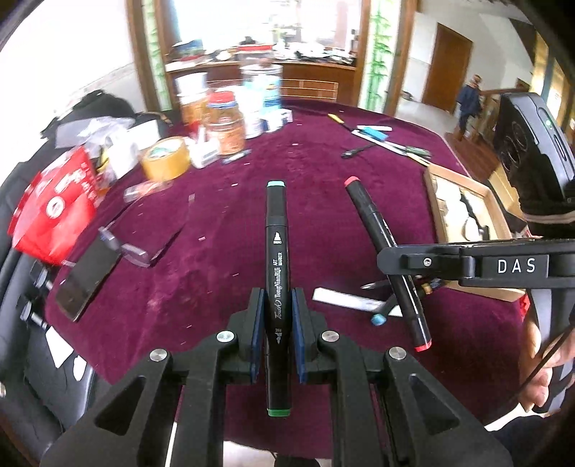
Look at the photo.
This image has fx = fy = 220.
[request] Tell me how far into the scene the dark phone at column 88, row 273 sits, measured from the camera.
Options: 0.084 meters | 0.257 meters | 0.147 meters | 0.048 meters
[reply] 0.257 meters
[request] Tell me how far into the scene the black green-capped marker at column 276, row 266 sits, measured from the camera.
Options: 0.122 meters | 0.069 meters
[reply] 0.122 meters
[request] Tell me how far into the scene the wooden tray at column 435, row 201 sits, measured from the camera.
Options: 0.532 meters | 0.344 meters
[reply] 0.344 meters
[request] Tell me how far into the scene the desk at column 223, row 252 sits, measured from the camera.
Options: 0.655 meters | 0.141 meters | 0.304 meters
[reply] 0.304 meters
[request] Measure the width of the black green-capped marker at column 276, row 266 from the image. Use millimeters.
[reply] 14 millimeters
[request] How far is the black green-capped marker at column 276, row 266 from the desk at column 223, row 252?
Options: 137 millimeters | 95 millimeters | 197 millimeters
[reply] 197 millimeters
